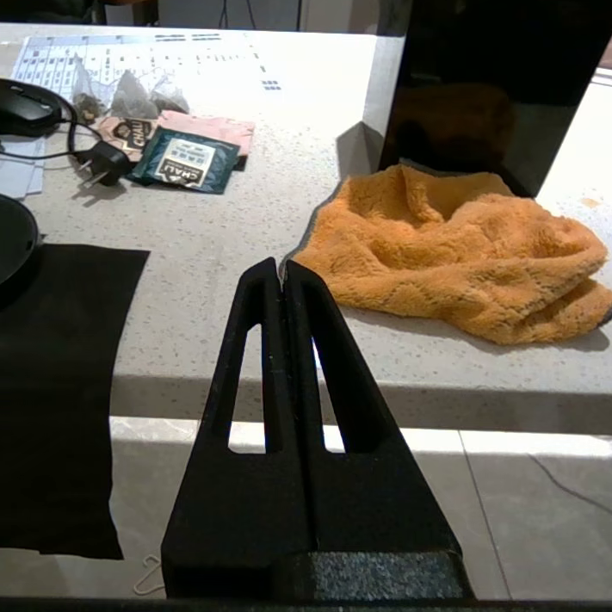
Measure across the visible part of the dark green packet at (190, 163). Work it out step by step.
True size ≈ 7.4 cm
Edges: (143, 153), (231, 172)
Size in pixels = sqrt((231 - 143)^2 + (172 - 153)^2) = 90 px
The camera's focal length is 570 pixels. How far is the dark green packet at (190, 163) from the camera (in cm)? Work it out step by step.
Distance = focal length * true size / size in pixels = 570 * 7.4 / 90 = 46.9 cm
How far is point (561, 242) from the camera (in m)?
0.349
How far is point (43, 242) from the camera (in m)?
0.393
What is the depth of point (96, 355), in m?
0.321
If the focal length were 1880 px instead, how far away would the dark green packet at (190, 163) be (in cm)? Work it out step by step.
Distance = focal length * true size / size in pixels = 1880 * 7.4 / 90 = 154.6 cm
